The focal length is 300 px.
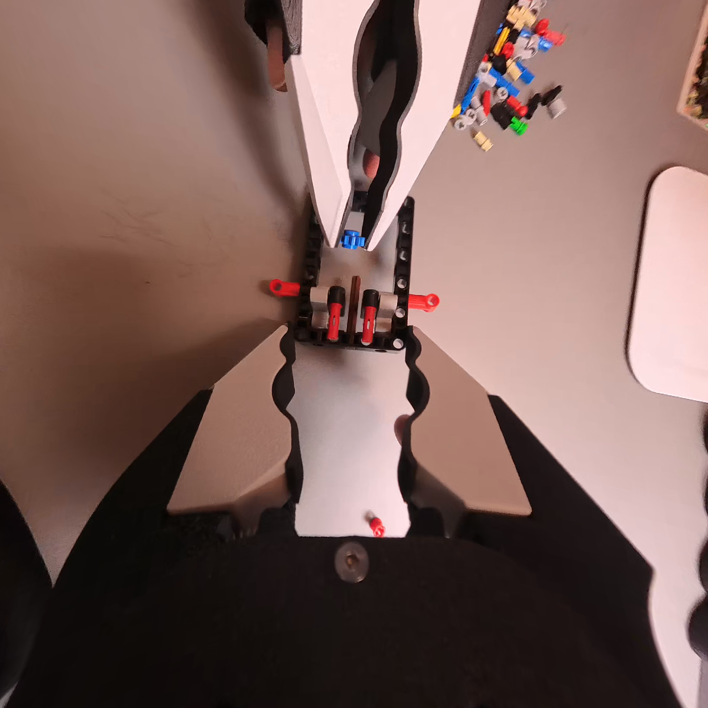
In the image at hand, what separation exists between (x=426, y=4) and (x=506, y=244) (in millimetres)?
130

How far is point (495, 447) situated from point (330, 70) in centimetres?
12.9

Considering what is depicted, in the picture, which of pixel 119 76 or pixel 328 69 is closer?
pixel 328 69

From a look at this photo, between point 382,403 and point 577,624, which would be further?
point 382,403

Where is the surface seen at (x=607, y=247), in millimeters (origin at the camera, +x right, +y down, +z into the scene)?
(181, -75, 211)

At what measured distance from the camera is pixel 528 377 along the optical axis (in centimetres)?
19.8

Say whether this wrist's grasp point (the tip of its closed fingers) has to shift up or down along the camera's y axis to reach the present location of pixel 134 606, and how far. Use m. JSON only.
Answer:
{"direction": "down", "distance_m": 0.053}

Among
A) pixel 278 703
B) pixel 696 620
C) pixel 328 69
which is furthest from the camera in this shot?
pixel 696 620

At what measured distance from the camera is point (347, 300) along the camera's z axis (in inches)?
6.74

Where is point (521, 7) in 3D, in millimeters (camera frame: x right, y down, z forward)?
(109, -225, 193)

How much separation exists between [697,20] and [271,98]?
0.34 metres

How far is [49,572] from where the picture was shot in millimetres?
143

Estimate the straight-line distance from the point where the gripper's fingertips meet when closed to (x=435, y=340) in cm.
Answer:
6.1

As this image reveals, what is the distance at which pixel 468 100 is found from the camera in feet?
0.61

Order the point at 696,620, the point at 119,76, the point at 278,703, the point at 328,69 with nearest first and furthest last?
the point at 278,703 < the point at 328,69 < the point at 119,76 < the point at 696,620

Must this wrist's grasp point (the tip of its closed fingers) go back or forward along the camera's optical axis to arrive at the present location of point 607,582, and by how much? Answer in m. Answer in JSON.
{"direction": "back", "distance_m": 0.102}

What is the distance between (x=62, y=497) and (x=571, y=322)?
31.2cm

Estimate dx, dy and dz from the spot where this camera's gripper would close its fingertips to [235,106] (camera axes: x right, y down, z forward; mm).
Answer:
(-65, -122, 10)

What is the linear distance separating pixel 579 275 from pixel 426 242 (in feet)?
0.38

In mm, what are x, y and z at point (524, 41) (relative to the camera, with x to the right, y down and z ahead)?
(111, -202, 192)

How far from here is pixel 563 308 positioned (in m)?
0.20

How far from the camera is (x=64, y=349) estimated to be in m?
0.15

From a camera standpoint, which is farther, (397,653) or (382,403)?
(382,403)

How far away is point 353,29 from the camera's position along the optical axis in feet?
0.32

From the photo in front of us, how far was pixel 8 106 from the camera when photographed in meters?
0.14

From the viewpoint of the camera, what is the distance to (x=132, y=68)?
153mm
